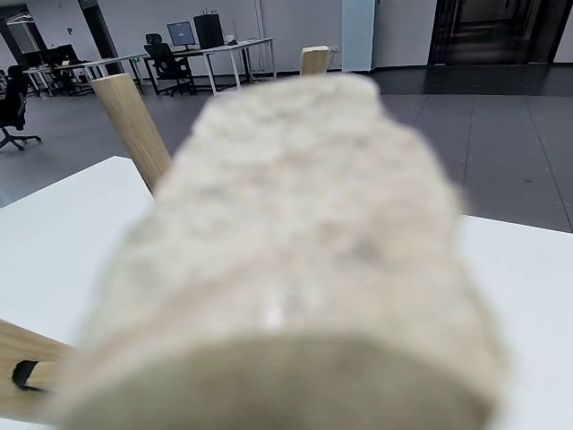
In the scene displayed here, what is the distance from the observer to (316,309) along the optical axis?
0.05 meters

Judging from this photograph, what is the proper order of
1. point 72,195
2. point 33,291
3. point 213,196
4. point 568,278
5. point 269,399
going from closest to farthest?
point 269,399, point 213,196, point 568,278, point 33,291, point 72,195

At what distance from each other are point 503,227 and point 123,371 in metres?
0.42

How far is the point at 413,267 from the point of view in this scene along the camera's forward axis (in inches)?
2.68

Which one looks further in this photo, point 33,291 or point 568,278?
point 33,291

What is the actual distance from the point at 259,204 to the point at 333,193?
0.065 ft

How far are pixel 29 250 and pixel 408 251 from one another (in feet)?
1.85

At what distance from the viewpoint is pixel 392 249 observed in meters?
0.07

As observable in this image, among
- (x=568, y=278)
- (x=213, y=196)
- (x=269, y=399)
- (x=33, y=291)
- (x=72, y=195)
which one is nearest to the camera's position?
(x=269, y=399)

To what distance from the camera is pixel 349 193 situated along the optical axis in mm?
72

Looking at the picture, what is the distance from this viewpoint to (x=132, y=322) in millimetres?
68

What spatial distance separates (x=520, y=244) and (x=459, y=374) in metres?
0.35

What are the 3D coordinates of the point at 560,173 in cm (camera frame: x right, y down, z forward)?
(158.0, -32.8, 154.3)

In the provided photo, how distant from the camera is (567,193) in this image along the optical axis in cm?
140.9

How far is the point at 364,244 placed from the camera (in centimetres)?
6.4

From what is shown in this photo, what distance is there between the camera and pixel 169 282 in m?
0.07

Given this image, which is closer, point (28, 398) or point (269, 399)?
point (269, 399)

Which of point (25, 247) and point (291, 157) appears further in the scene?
point (25, 247)

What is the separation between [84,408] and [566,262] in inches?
16.61

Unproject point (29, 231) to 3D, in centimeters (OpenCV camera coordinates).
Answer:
(-44.3, 0.2, 47.0)

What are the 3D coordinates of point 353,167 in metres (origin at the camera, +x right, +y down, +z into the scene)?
(0.019, -0.018, 0.077)

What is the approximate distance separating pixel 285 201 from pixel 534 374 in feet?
0.91

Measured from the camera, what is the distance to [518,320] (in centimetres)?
25.1
